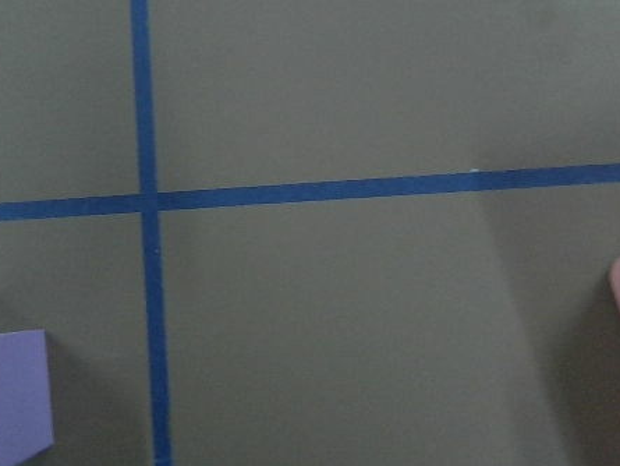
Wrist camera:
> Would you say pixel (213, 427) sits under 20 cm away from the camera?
nope
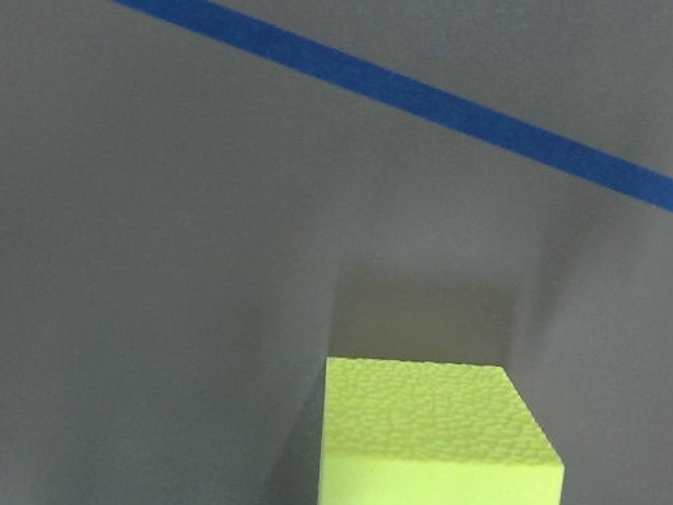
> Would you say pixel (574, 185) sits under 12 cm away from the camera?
nope
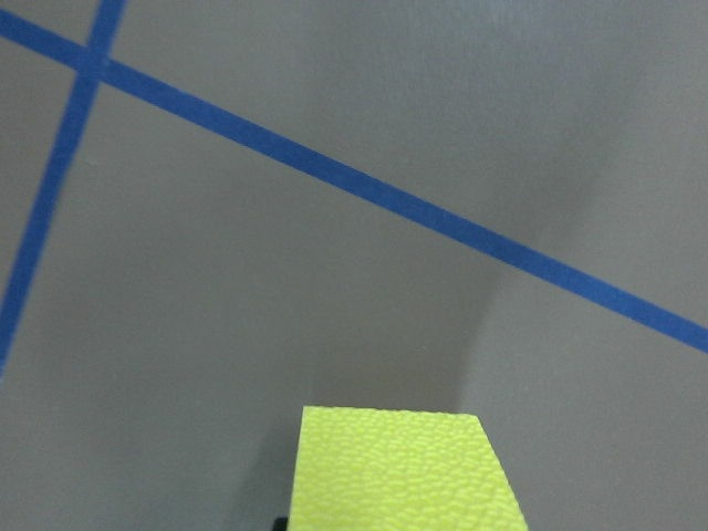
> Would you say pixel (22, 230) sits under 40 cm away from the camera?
yep
